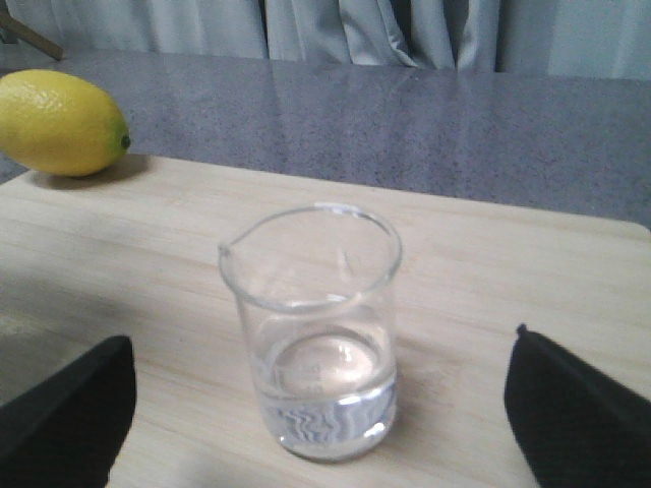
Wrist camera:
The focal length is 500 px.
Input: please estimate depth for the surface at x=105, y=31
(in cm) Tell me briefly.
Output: The surface at x=105, y=31 appears at a camera distance of 75.1 cm.
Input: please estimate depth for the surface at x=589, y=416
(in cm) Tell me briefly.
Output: The surface at x=589, y=416 appears at a camera distance of 8.8 cm.
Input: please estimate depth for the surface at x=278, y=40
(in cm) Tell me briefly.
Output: The surface at x=278, y=40 appears at a camera distance of 63.4 cm.
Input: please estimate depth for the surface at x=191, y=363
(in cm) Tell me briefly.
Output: The surface at x=191, y=363 appears at a camera distance of 17.9 cm.
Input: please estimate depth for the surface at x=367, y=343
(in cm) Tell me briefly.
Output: The surface at x=367, y=343 appears at a camera distance of 14.8 cm.
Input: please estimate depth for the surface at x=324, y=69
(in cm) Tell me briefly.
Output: The surface at x=324, y=69 appears at a camera distance of 58.9 cm.
